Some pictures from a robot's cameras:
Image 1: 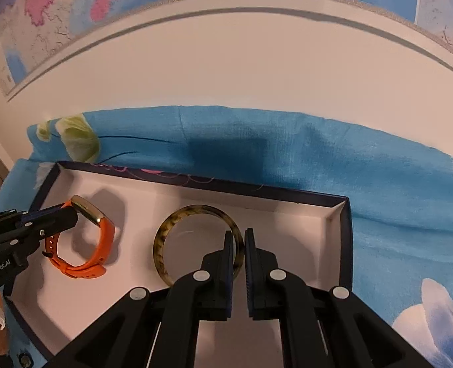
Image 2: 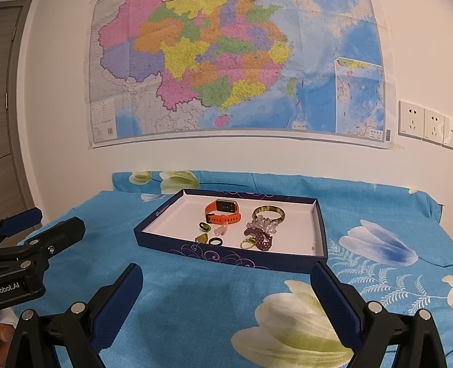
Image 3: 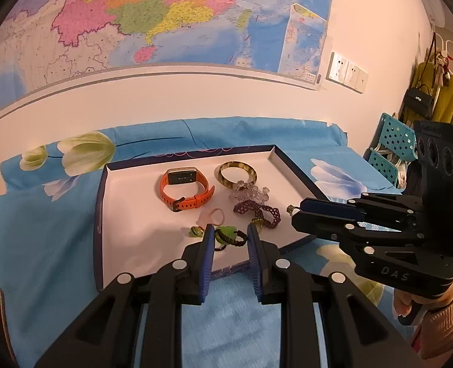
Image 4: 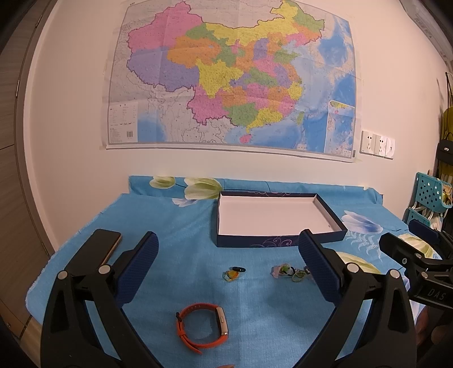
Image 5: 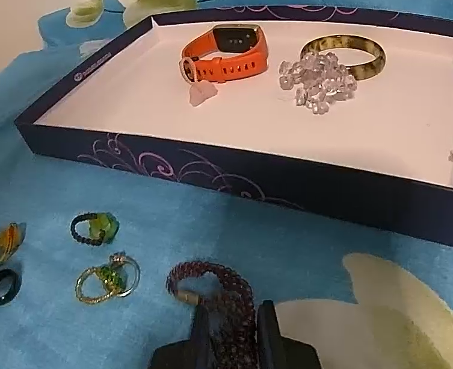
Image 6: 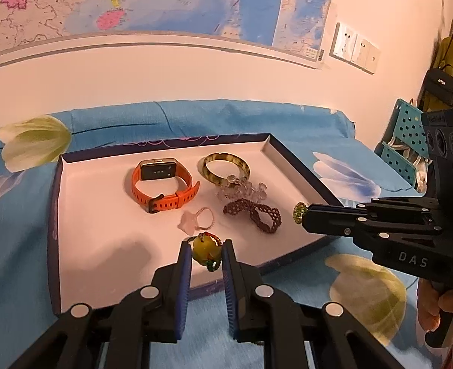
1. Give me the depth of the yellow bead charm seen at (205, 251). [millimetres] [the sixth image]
123 mm
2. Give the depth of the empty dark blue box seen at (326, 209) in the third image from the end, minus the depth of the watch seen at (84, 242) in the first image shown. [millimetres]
269 mm
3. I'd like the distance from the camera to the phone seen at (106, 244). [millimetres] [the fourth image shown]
269 mm
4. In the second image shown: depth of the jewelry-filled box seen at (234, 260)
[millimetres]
268 mm
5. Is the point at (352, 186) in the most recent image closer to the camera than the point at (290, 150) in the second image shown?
Yes
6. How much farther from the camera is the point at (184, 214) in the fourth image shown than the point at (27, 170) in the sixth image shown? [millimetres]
208 mm
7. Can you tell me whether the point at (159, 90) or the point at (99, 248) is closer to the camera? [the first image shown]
The point at (99, 248)
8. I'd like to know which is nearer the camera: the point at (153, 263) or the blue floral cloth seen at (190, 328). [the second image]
The blue floral cloth seen at (190, 328)
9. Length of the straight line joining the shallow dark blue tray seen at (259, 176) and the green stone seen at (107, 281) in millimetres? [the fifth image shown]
82 mm
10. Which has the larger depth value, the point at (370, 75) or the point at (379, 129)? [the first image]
The point at (379, 129)
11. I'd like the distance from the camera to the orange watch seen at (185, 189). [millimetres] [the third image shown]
257 mm
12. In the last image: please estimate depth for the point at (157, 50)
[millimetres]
286 mm
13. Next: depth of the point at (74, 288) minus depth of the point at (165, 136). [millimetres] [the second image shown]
-345 mm
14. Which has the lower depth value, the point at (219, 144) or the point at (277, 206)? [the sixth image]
The point at (277, 206)
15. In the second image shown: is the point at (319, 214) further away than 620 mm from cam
No
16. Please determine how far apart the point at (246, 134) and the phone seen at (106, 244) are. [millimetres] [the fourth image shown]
473 mm
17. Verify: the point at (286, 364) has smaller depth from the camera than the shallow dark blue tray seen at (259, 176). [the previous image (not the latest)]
Yes
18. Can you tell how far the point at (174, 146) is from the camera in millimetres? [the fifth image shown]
173 mm
